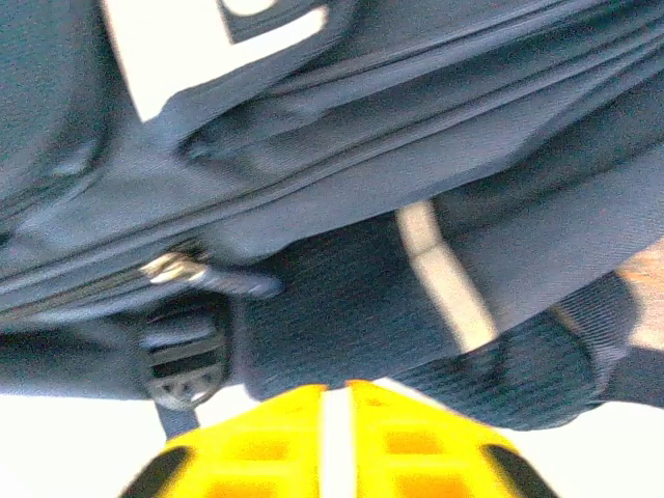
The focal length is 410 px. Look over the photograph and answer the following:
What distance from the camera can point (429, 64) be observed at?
0.11m

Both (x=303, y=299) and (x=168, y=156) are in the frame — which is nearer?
(x=168, y=156)

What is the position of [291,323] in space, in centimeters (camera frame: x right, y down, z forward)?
(-1.5, 2.6, 14.2)

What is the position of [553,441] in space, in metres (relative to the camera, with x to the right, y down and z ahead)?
(0.097, 0.085, 0.178)

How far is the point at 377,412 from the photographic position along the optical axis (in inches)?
2.96

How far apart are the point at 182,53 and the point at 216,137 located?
2.4cm

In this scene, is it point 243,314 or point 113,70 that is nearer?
point 113,70

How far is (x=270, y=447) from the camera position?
2.87 inches

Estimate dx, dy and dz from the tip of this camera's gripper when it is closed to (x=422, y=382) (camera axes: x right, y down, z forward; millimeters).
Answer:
(32, 13, 55)

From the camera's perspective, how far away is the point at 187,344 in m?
0.15

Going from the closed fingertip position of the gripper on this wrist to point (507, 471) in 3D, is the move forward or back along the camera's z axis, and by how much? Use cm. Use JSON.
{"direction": "back", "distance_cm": 3.6}

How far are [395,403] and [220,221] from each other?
0.08 metres

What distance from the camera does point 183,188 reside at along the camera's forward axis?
0.12 meters

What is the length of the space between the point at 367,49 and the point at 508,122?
0.155 ft

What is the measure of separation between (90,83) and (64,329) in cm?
9.1

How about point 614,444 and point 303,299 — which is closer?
point 303,299

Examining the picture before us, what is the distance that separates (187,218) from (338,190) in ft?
0.15

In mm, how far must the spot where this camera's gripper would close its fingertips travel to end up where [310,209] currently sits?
58

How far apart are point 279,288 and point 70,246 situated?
2.68 inches

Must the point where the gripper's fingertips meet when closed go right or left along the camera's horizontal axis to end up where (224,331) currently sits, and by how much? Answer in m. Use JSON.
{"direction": "left", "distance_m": 0.040}

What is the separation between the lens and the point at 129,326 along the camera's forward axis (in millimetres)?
153

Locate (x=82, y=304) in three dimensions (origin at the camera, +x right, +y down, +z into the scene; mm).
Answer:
(-85, 19, 137)

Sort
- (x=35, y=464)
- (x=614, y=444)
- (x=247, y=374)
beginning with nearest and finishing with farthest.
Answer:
1. (x=247, y=374)
2. (x=614, y=444)
3. (x=35, y=464)

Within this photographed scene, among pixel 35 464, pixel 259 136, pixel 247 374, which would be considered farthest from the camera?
pixel 35 464

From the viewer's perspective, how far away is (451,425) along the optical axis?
70mm

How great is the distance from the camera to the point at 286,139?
11.7cm

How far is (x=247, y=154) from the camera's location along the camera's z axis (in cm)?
11.9
